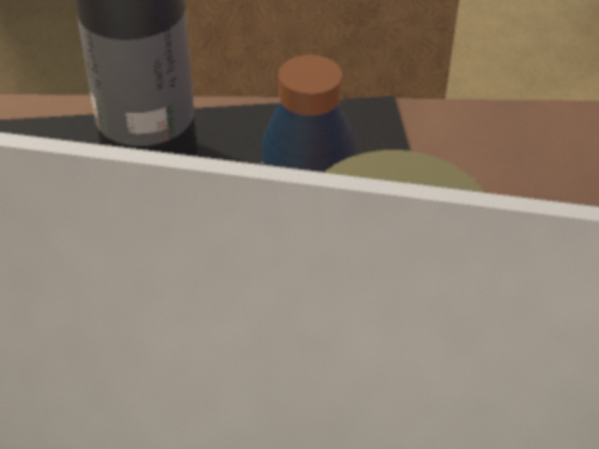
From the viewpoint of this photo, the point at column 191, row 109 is 58.0 cm away.
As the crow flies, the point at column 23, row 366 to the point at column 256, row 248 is 12.8 cm.
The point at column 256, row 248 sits 31.1 cm from the camera.
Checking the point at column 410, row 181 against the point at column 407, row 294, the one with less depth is the point at column 407, row 294.
